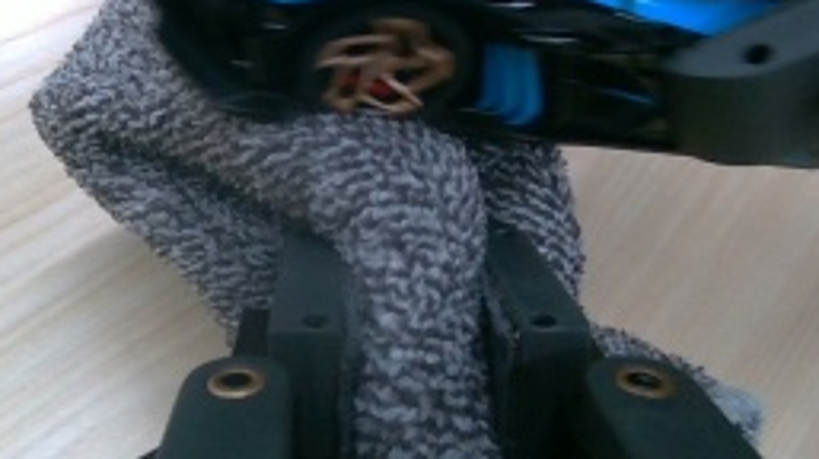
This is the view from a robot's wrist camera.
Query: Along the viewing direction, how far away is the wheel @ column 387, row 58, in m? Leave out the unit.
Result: 0.094
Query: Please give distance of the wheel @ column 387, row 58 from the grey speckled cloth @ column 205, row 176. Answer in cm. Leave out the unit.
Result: 3.1
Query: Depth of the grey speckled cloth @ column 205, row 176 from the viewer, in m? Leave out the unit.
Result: 0.101
